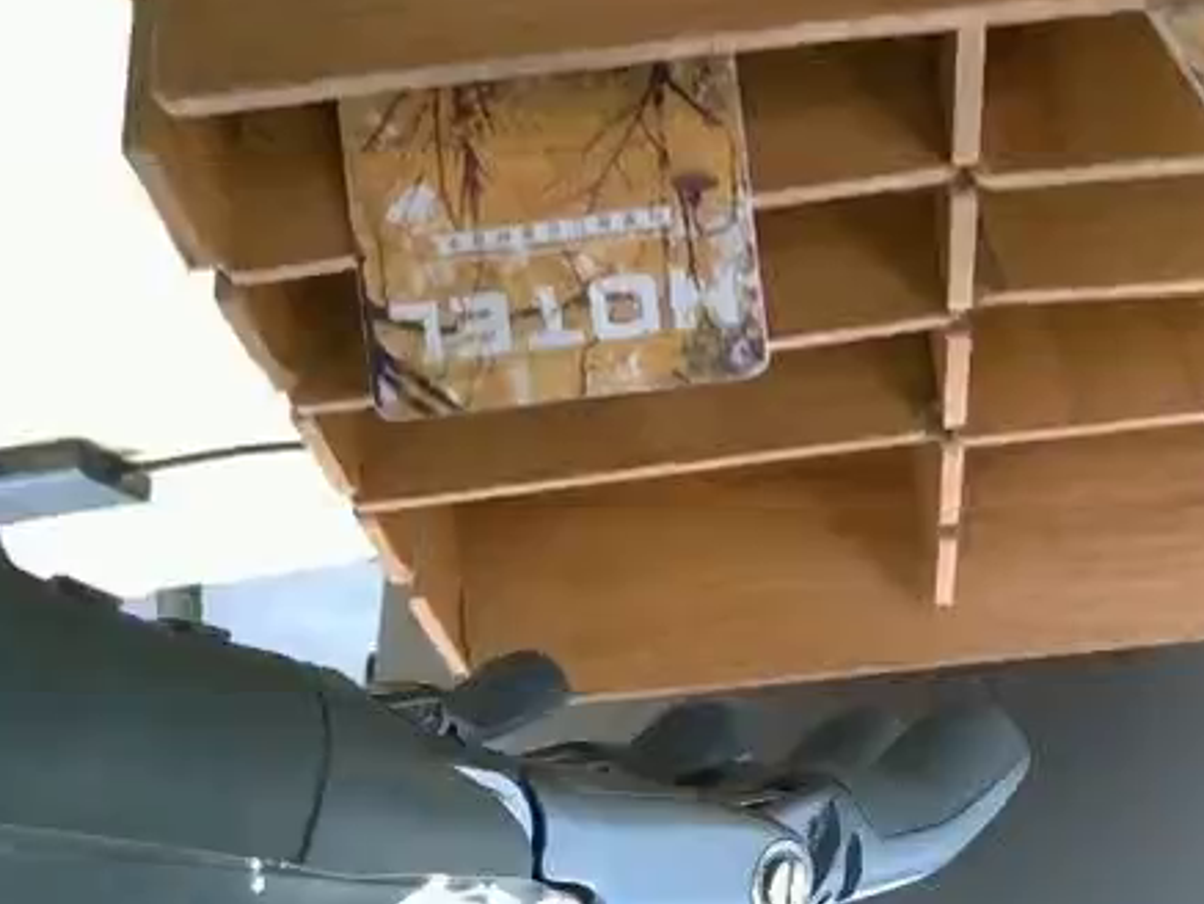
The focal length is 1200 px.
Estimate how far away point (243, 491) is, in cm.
54.4
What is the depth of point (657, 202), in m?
0.158
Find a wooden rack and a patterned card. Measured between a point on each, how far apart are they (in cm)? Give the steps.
Wooden rack: pixel (1139, 412), depth ≈ 19.4 cm
Patterned card: pixel (546, 191), depth ≈ 15.7 cm
Difference in the image plane ≈ 9.6 cm
Depth difference = 19.4 - 15.7 = 3.7 cm
Distance = sqrt(difference in the image plane^2 + depth difference^2) = sqrt(9.6^2 + 3.7^2) = 10.3 cm
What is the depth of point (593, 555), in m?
0.253
